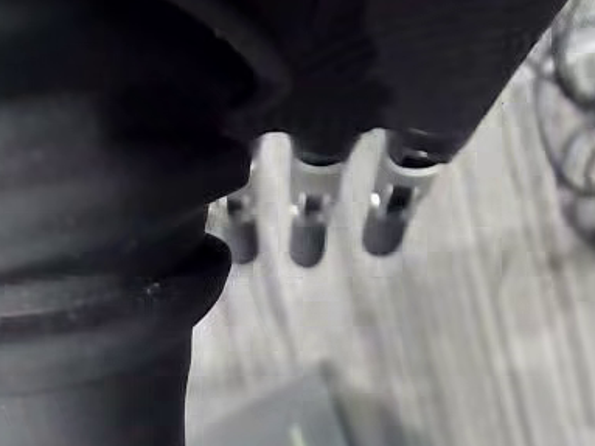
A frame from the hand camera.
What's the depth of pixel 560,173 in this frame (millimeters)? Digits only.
540
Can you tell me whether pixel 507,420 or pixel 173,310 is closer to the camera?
pixel 173,310
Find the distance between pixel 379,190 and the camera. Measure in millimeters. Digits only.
168
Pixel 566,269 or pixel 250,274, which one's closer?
pixel 566,269
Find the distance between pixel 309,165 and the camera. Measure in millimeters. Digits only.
143
